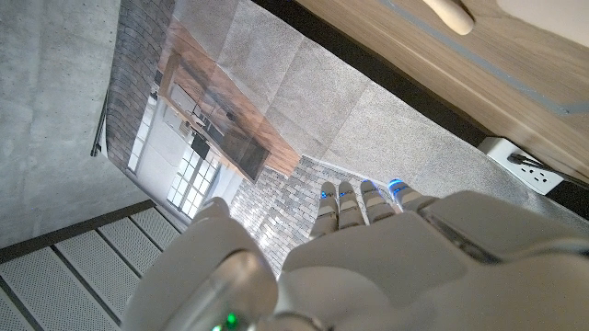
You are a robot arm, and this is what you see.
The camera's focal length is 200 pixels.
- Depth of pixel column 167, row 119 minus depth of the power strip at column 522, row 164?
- 340 millimetres.
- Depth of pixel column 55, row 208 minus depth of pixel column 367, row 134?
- 537 millimetres.
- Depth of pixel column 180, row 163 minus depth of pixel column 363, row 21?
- 365 millimetres.
